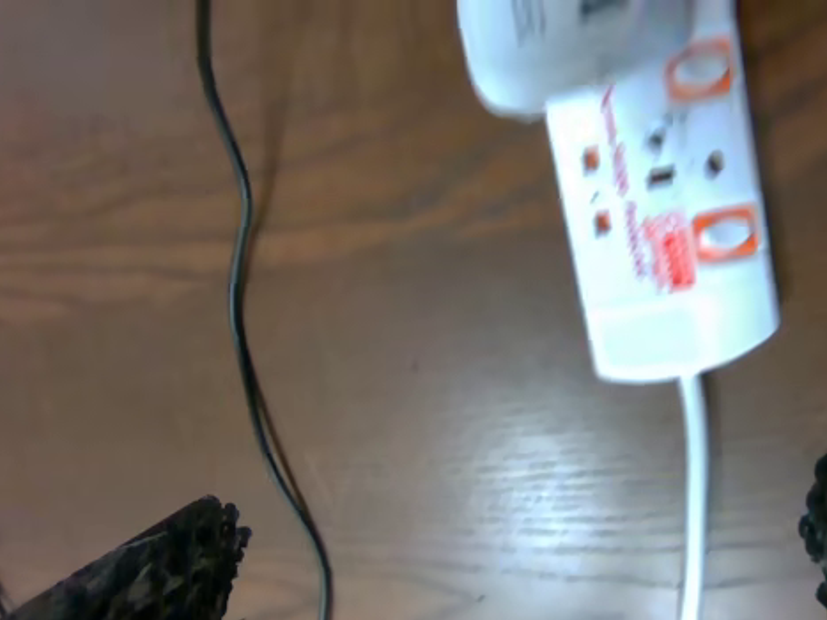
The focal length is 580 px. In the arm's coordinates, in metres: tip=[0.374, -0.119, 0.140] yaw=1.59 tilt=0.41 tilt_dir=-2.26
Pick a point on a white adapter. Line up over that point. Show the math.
White adapter: pixel (618, 64)
Going straight down, the gripper lands at: (606, 356)
Error right in the picture: about 0.006 m
Error up in the picture: about 0.094 m
Picture right, in the arm's axes = (cos(yaw), sin(yaw)) = (cos(1.59), sin(1.59)) = (-0.019, 1.000)
Picture up, in the arm's axes = (-sin(yaw), cos(yaw)) = (-1.000, -0.019)
Move = error right * picture right + error up * picture up = 0.006 * (-0.019, 1.000) + 0.094 * (-1.000, -0.019) = (-0.094, 0.004) m
New position = tip + move = (0.374, -0.119) + (-0.094, 0.004) = (0.280, -0.115) m
Distance to move = sqrt((-0.094)^2 + 0.004^2) = 0.094 m
Lined up to begin with (within 0.02 m)? 0.094 >= 0.02, so no
